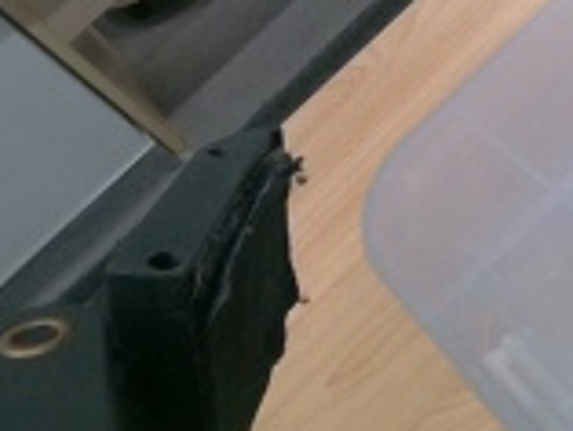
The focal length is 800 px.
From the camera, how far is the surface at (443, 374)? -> 0.378 metres
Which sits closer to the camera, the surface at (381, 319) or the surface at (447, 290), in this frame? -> the surface at (447, 290)
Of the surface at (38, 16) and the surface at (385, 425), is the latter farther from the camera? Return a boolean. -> false
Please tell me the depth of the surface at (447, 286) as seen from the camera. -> 0.188 metres
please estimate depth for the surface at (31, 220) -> 1.571 metres
